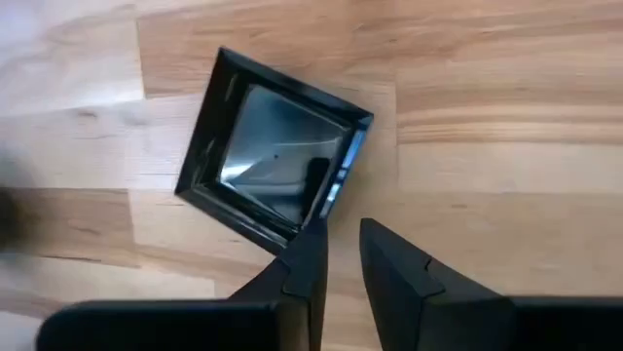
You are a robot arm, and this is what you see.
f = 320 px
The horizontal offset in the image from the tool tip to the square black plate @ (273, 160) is 28 mm left.
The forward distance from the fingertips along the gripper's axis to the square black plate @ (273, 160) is 24 mm.
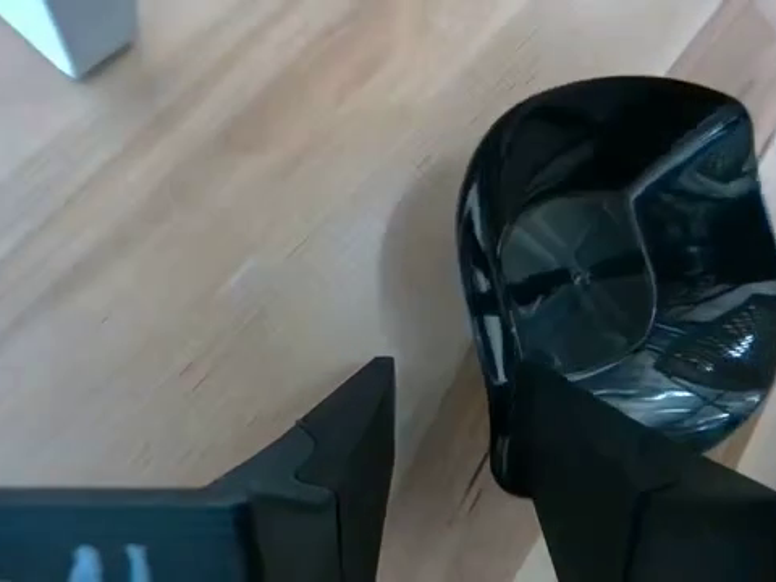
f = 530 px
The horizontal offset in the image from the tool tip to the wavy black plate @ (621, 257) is 39 mm right.
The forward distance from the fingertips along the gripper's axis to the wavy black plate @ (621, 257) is 25 mm.
